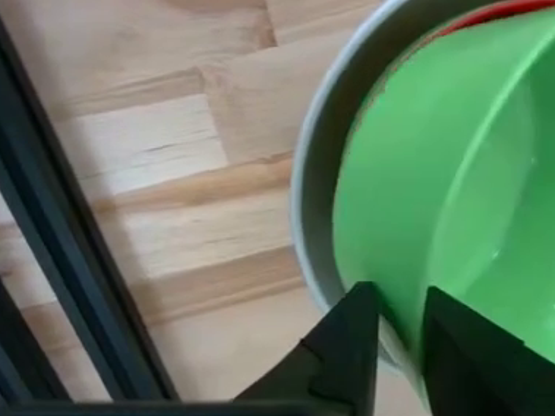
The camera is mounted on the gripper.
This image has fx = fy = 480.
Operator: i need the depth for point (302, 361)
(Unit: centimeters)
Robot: 6.9 centimeters
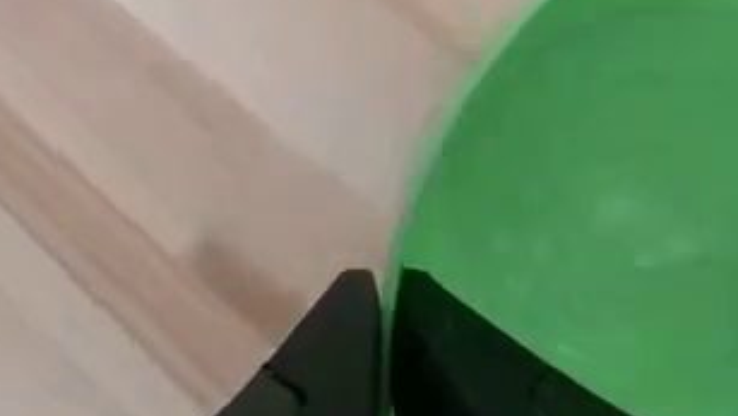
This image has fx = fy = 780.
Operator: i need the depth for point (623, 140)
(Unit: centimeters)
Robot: 15.3 centimeters
